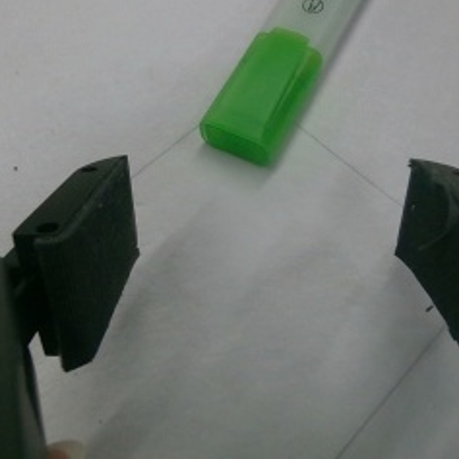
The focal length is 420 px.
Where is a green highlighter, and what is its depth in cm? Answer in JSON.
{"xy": [250, 119], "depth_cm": 12.3}
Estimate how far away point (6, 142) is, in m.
0.137
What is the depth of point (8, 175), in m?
0.132
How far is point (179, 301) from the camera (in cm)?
11.4
